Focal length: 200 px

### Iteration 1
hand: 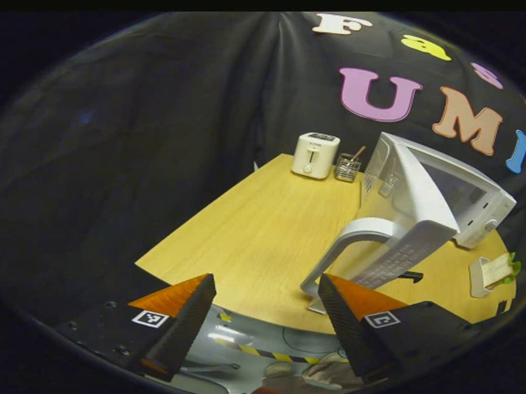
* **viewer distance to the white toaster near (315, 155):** 63.1 centimetres.
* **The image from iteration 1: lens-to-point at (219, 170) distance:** 77.9 centimetres.
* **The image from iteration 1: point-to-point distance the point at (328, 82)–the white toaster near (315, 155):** 40.2 centimetres.

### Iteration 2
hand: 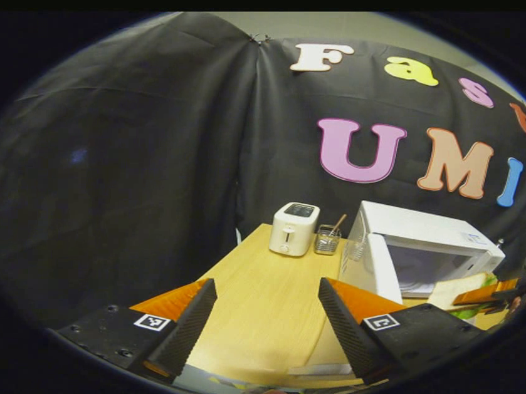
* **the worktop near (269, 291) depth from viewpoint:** 47.7 centimetres.
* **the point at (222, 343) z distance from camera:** 28.9 centimetres.

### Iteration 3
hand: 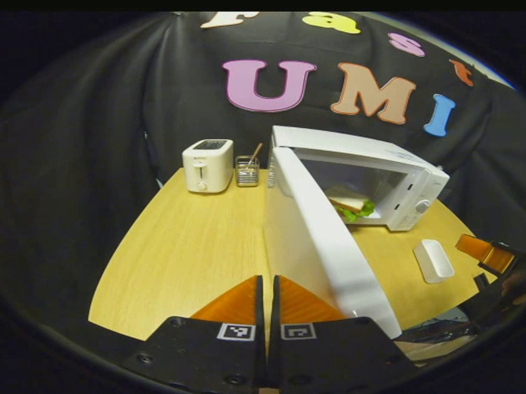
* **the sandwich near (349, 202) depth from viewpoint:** 46.3 centimetres.
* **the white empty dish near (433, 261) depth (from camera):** 31.3 centimetres.
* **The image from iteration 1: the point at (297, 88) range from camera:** 72.7 centimetres.
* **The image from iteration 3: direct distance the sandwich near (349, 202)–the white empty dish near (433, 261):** 27.7 centimetres.
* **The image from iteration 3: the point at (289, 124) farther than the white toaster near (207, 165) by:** 14.2 centimetres.
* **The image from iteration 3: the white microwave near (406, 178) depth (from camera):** 37.3 centimetres.
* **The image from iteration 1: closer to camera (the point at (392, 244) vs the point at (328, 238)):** The point at (392, 244).
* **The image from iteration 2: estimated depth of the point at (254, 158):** 83.1 centimetres.
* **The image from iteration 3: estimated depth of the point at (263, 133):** 74.0 centimetres.
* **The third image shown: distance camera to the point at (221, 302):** 10.0 centimetres.
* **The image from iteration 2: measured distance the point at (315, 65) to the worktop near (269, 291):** 96.9 centimetres.
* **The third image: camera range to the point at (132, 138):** 62.3 centimetres.
